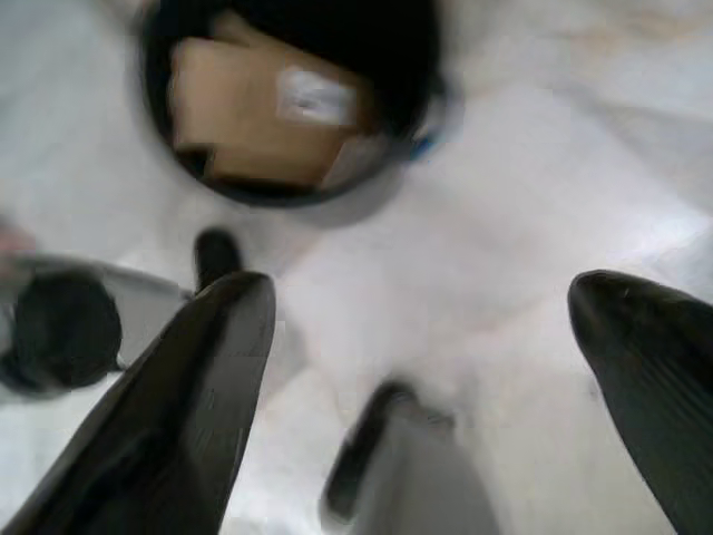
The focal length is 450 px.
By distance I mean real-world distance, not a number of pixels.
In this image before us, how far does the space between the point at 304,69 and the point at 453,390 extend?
0.48 m

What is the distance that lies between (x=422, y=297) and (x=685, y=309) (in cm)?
58.9

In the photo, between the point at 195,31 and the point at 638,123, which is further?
the point at 638,123

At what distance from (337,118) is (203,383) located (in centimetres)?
54.7

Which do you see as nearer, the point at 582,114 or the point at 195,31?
the point at 195,31

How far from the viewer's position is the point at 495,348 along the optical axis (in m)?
0.64

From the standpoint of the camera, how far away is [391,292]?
2.171 ft

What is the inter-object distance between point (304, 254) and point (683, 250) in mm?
539

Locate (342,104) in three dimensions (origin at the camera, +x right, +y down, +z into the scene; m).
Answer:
(-0.012, -0.199, 0.575)

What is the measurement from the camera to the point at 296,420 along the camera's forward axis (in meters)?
0.67

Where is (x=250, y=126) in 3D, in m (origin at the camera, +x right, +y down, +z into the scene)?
(-0.113, -0.147, 0.498)

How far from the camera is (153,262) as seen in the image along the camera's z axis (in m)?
0.72

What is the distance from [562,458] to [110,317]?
614 millimetres

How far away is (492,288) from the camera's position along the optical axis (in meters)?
0.64

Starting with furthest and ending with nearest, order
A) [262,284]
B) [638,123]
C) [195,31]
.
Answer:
[638,123] > [195,31] > [262,284]

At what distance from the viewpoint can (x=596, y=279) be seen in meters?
0.09

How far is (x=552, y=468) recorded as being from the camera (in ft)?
2.07

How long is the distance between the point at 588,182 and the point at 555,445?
0.38m

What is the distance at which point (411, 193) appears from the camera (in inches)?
25.96

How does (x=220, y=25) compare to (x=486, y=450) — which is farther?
(x=486, y=450)

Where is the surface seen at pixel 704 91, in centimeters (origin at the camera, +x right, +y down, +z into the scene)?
(48.5, -23.0, 61.3)

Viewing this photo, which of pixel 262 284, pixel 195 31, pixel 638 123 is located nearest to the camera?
pixel 262 284

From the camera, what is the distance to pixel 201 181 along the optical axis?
0.47m
